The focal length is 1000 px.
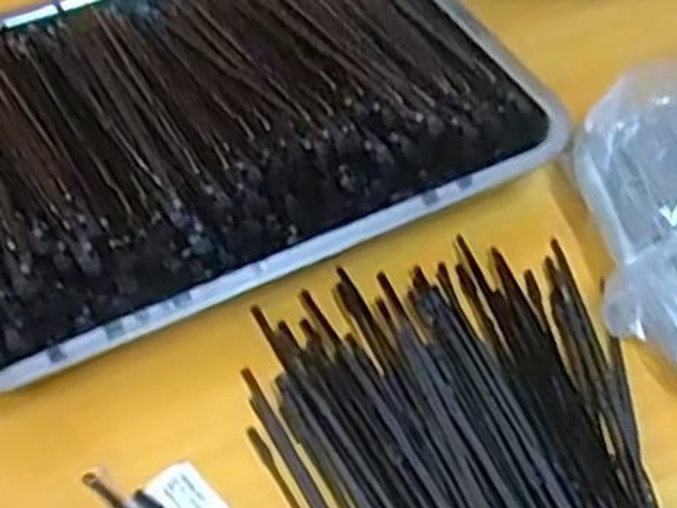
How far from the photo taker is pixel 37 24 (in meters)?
0.568

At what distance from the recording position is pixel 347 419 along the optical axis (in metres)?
0.451

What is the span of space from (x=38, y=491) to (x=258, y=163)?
0.180 meters

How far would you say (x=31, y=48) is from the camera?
0.555m

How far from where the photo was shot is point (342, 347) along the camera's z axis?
1.570 ft

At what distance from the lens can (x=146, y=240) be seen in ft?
1.488

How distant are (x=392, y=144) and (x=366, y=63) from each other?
0.215 ft

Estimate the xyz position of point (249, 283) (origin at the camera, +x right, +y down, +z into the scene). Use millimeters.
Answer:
(-45, 15, 502)

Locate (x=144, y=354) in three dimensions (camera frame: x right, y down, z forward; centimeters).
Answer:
(-9.5, 4.9, 49.1)

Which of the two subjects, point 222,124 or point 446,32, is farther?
point 446,32

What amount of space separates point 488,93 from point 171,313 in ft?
0.658

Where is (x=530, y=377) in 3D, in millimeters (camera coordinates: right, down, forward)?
(91, 58, 465)

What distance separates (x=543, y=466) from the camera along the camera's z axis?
431 millimetres

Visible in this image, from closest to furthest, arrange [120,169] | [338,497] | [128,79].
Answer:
[338,497] → [120,169] → [128,79]

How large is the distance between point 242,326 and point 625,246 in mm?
195

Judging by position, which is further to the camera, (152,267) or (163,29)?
(163,29)

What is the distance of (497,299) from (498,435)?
8.1 centimetres

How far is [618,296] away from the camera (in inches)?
19.08

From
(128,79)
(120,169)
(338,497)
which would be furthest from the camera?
(128,79)

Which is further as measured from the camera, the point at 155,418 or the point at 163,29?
the point at 163,29

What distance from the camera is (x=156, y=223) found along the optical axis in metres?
0.460

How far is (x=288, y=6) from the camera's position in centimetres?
57.9

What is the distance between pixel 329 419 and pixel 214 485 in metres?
0.059
